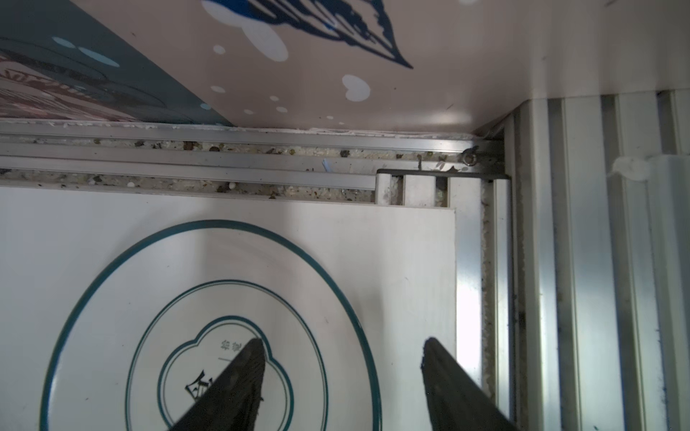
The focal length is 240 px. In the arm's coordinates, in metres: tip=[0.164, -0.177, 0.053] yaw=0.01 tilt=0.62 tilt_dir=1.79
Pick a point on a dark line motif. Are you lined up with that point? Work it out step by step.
Dark line motif: at (355, 23)
Spot straight below the gripper: (352, 317)
Offset right in the picture ≈ 0.008 m
Offset up in the picture ≈ 0.125 m
Picture right, in the arm's axes = (cos(yaw), sin(yaw)) = (cos(0.01), sin(0.01)) = (1.000, 0.010)
Picture up, in the arm's axes = (-sin(yaw), cos(yaw)) = (-0.010, 1.000)
Move = offset right × picture right + offset up × picture up = 0.008 × (1.000, 0.010) + 0.125 × (-0.010, 1.000) = (0.007, 0.125) m
Target = tip + move = (0.164, -0.177) + (0.007, 0.125) = (0.171, -0.052) m
Length of the move = √(0.007² + 0.125²) = 0.125 m
Lined up (within 0.02 m)? 0.125 ≥ 0.02, so no
